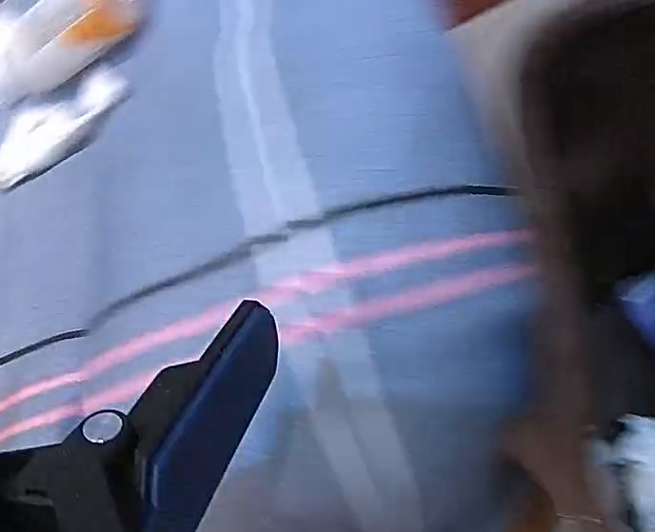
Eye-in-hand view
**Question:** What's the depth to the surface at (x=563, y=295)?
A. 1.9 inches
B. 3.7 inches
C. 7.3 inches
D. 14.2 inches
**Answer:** C

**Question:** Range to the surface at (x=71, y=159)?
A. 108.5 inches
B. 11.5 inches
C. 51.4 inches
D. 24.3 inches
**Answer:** B

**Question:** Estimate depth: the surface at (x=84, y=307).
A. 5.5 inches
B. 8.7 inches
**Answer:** B

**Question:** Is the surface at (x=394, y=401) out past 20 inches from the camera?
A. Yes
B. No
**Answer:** B

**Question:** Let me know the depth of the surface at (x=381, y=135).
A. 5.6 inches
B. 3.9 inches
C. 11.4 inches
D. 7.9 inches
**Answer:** D

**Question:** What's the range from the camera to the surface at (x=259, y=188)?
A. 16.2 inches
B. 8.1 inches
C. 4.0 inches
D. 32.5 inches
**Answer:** B

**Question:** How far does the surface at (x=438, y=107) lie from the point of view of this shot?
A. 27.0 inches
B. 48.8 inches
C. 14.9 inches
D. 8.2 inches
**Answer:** D

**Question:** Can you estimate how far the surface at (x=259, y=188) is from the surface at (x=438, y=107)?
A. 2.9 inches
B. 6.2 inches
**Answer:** A

